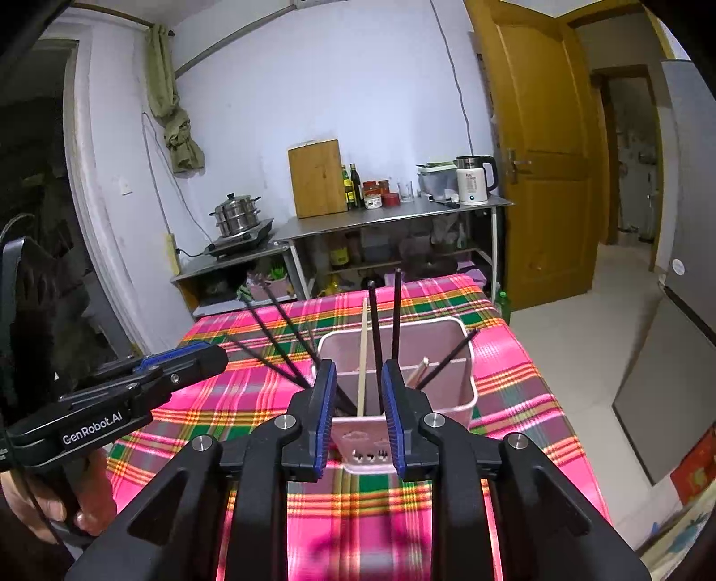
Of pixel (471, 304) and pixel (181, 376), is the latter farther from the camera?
nope
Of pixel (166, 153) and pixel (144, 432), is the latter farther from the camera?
nope
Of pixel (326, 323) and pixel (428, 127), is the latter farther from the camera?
yep
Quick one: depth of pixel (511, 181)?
Close to 117.1 cm.
